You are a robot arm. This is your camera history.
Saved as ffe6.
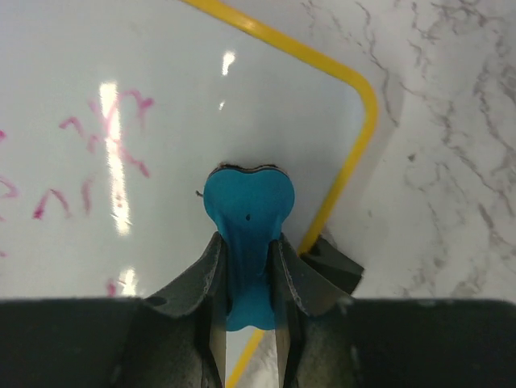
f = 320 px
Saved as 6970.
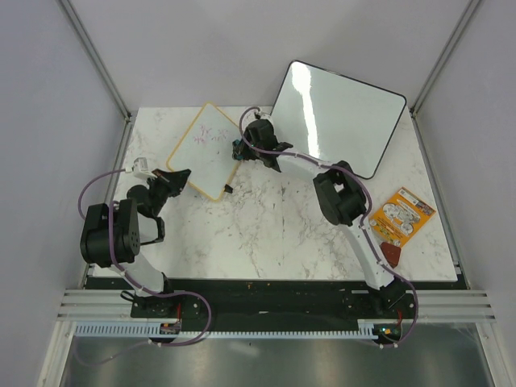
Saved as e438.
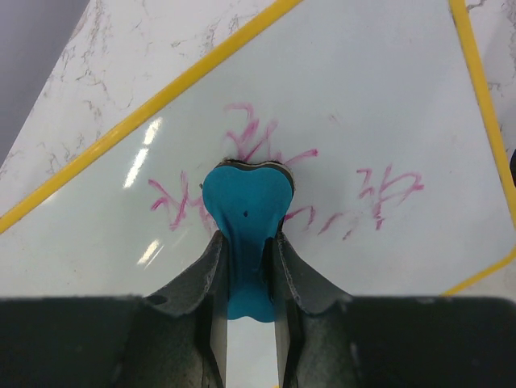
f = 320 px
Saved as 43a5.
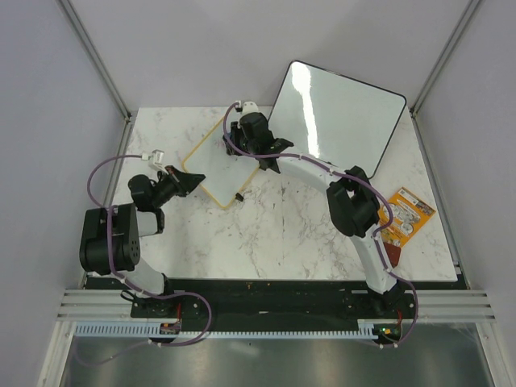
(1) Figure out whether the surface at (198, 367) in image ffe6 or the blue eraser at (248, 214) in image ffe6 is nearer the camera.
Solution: surface at (198, 367) in image ffe6
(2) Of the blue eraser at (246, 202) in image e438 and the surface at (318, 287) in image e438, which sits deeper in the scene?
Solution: blue eraser at (246, 202) in image e438
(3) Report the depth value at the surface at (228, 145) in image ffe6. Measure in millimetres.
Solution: 150
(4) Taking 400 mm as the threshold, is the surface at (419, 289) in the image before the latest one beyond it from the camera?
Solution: no
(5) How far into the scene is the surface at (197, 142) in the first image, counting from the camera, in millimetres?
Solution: 148
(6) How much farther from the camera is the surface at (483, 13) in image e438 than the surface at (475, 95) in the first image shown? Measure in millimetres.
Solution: 130
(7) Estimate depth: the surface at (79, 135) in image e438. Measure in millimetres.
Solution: 391
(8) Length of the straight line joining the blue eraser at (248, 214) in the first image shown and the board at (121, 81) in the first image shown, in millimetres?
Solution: 84
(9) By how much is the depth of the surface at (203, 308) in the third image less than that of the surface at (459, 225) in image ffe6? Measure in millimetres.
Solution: 65
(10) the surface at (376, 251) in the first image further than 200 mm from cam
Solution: no
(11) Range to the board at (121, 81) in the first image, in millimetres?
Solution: 142
